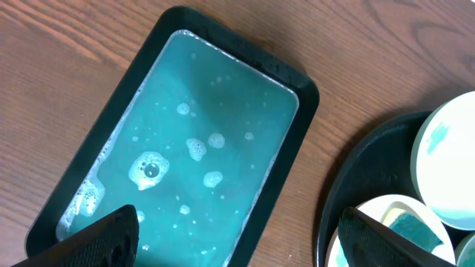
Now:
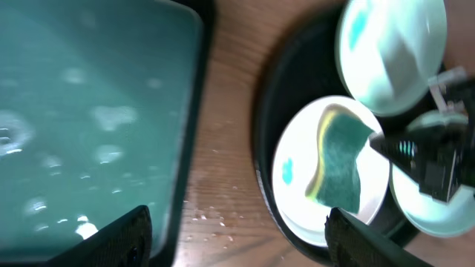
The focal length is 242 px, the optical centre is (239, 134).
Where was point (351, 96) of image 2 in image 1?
[420, 199]
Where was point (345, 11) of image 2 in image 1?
[429, 121]
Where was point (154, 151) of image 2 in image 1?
[233, 200]
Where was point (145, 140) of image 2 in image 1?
[228, 189]
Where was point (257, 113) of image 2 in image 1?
[327, 191]
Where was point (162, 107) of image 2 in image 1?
[250, 165]
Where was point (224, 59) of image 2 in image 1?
[309, 137]
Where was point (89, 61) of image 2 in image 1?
[208, 115]
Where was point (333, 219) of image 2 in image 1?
on the gripper
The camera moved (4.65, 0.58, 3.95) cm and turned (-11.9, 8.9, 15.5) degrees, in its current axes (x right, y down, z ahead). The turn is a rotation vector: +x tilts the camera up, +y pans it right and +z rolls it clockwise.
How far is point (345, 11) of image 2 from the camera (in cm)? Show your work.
Same point in image 1: (429, 121)
Lens distortion: small
Corrected for the turn = (429, 121) rotated by (11.9, -8.9, -15.5) degrees = (367, 30)
Shift in x = 367 − 345 = 22 px
Pixels from centre = 367 − 239 = 128 px
Depth = (focal length × move right − pixels from centre × move ahead) / shift = (242 × 4.65 − 128 × 3.95) / 22 = (1125.3 − 505.6) / 22 = 619.7 / 22 = 28.2 cm
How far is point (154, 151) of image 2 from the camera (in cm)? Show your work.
Same point in image 1: (233, 200)
Lens distortion: small
Corrected for the turn = (233, 200) rotated by (11.9, -8.9, -15.5) degrees = (207, 153)
Shift in x = 207 − 154 = 53 px
Pixels from centre = 207 − 239 = -32 px
Depth = (focal length × move right − pixels from centre × move ahead) / shift = (242 × 4.65 − (-32) × 3.95) / 53 = (1125.3 − (-126.4)) / 53 = 1251.7 / 53 = 23.6 cm
